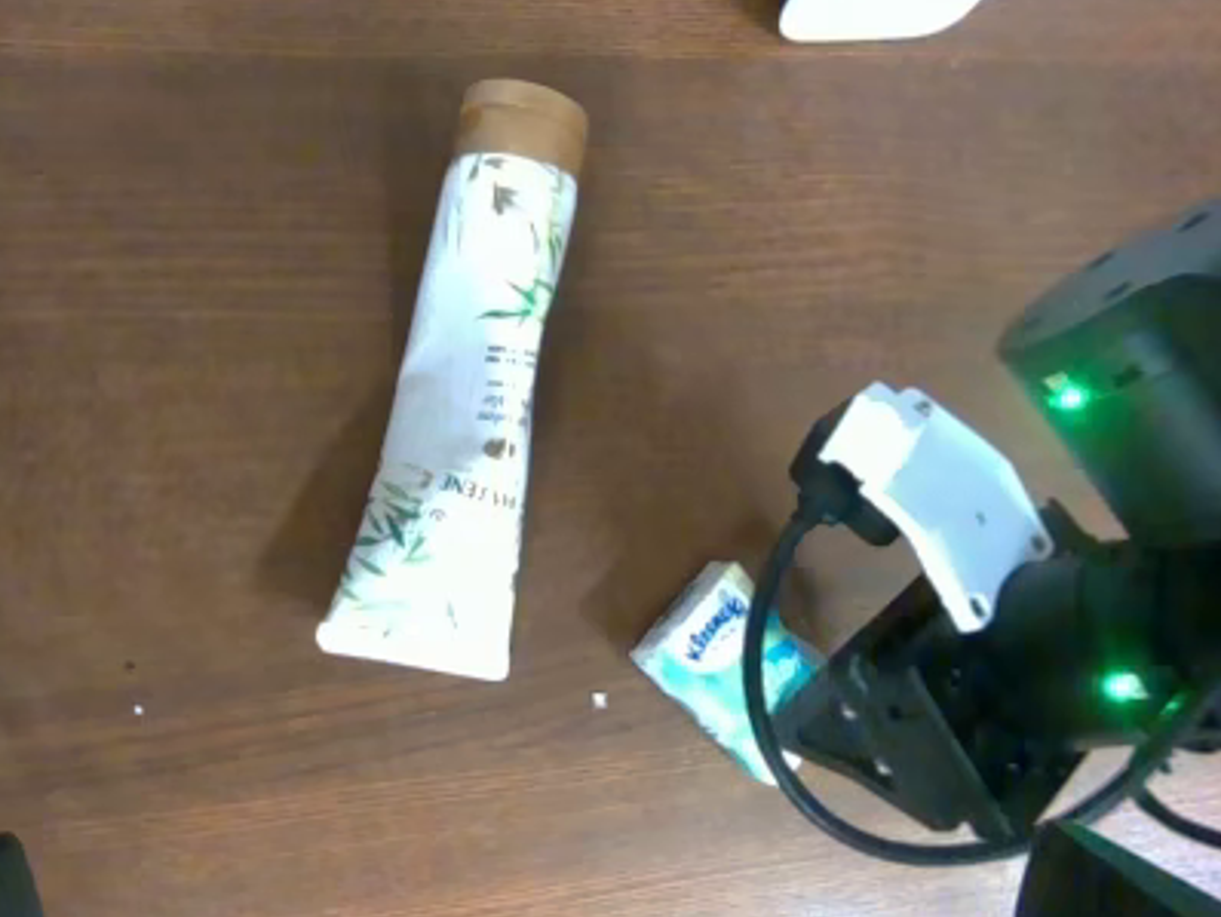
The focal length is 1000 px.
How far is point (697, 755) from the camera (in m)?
0.404
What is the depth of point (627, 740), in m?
0.398
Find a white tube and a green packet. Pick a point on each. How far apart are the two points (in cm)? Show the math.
White tube: at (421, 611), depth ≈ 35.4 cm
Green packet: at (688, 654), depth ≈ 37.3 cm
Offset in the image plane ≈ 9.9 cm
Depth offset = 37.3 - 35.4 = 1.9 cm
Total distance = sqrt(offset in the image plane^2 + depth offset^2) = sqrt(9.9^2 + 1.9^2) = 10.1 cm
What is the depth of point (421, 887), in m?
0.378
